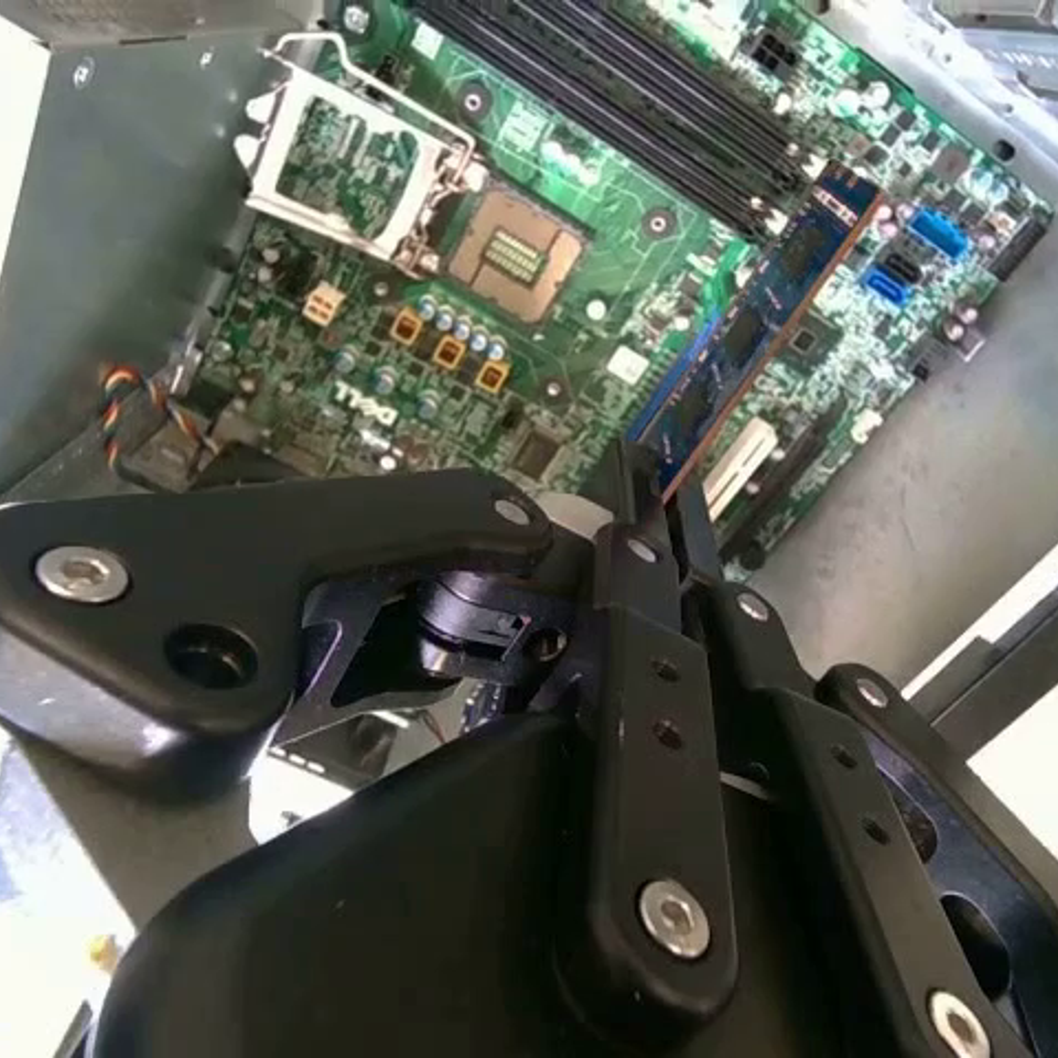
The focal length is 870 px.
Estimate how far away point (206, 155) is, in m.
0.26
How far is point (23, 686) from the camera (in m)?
0.07
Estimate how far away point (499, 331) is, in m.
0.34
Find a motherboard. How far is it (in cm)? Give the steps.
Position in the image: (530, 208)
Edge pixels: (251, 168), (981, 338)
Size in the image = sqrt((981 - 251)**2 + (338 - 168)**2) = 750 px
True size ~ 26.3 cm
Distance from the camera = focal length * true size / size in the image = 870 * 26.3 / 750 = 30.5 cm
